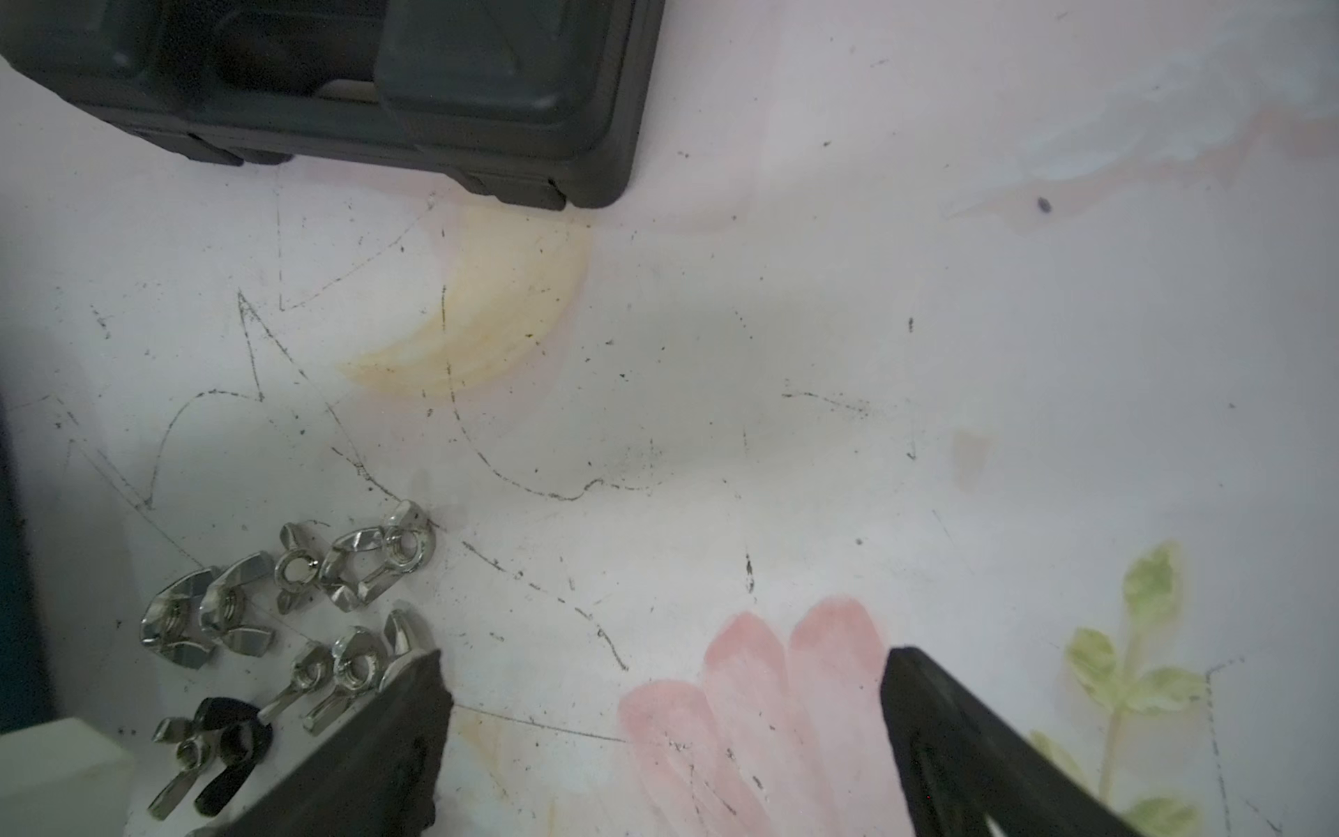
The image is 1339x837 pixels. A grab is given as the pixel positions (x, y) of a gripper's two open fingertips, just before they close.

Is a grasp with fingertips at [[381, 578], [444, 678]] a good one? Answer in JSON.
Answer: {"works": false, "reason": "blocked"}

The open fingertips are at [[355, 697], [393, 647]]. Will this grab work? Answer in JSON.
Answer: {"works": false, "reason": "too_narrow"}

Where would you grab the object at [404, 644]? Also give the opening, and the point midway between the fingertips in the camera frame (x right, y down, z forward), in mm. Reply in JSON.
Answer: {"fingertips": [[319, 739], [430, 605]], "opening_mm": 69, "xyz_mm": [-115, 98, 188]}

